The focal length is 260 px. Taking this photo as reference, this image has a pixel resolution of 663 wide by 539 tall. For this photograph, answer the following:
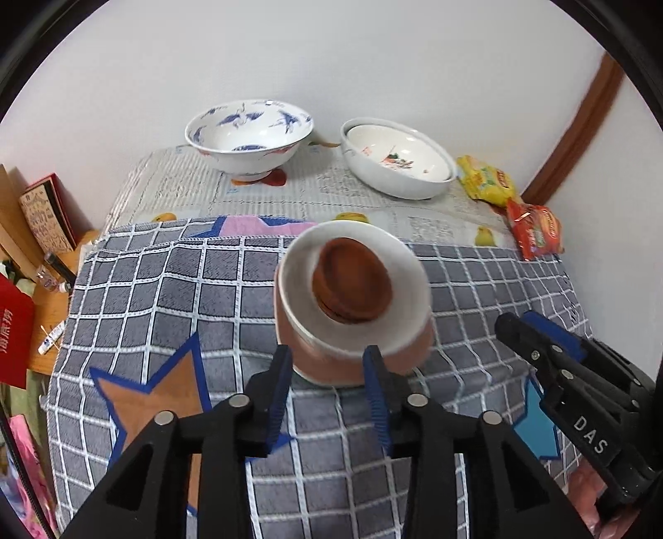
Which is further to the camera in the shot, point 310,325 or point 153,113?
point 153,113

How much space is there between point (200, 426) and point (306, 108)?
1.534 feet

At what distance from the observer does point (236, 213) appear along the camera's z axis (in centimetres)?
30.1

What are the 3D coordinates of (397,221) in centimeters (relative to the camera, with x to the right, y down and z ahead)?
(9.6, -9.2, 33.3)

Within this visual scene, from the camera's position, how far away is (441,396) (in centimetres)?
22.3

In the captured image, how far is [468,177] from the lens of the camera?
42.4 centimetres

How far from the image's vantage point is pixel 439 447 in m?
0.056

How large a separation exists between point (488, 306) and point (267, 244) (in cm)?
29.9

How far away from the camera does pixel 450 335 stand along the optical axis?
0.270 m

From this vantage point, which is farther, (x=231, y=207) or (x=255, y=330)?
(x=231, y=207)

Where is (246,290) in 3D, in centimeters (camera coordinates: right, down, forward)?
(-8.3, 0.1, 25.1)

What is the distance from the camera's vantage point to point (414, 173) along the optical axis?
1.306 feet

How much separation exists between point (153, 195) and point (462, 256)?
0.465m

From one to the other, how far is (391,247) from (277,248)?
0.402 ft

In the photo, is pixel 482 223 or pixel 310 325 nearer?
pixel 310 325

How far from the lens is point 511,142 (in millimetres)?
428

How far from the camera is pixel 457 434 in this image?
2.47 inches

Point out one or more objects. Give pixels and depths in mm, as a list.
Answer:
- brown dish (352, 285): 214 mm
- pink plate (323, 369): 189 mm
- white bowl (298, 306): 185 mm
- grey checked cloth (166, 298): 211 mm
- printed table cover (315, 194): 341 mm
